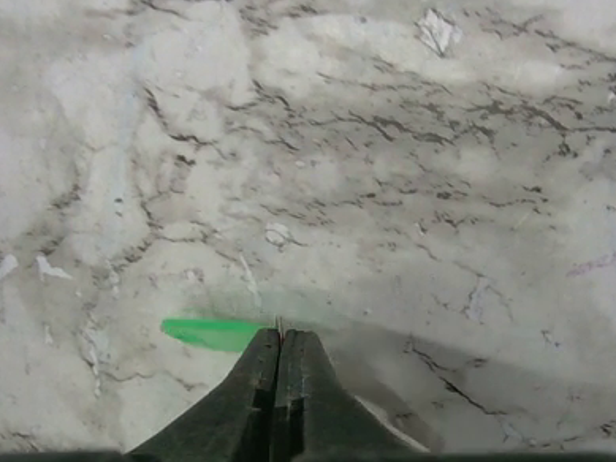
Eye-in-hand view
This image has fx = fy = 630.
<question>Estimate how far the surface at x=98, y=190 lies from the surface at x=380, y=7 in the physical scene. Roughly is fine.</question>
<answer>A string stretched from the surface at x=380, y=7 to the surface at x=98, y=190 would measure 11 cm.</answer>
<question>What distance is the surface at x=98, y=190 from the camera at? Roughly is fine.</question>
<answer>The camera is separated from the surface at x=98, y=190 by 21 cm.</answer>
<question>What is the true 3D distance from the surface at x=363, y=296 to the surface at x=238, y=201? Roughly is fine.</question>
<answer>Taking depth into account, the surface at x=363, y=296 and the surface at x=238, y=201 are 5 cm apart.</answer>
